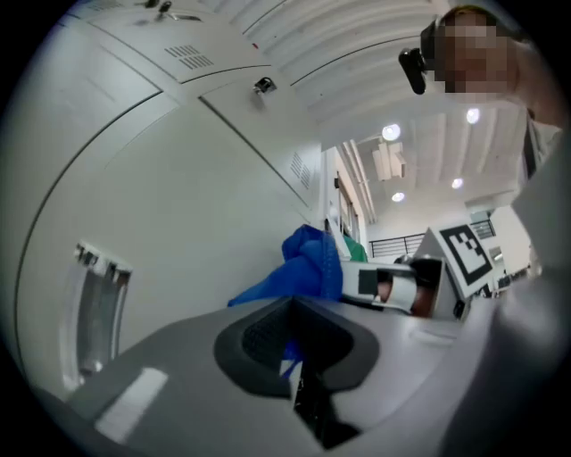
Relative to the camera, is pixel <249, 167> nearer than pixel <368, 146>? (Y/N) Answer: Y
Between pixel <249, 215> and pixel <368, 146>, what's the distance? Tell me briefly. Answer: The distance is about 5.076 meters.
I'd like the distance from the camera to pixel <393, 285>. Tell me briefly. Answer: 0.081 meters from the camera.
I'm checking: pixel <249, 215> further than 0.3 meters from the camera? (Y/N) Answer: N
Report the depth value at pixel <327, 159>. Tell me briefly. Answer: Maybe 2.320 meters.
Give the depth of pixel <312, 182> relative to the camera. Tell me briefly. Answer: That's 0.310 meters.
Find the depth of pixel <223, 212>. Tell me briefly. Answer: Close to 0.123 meters.
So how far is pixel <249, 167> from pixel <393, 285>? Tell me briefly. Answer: I get 0.191 meters.
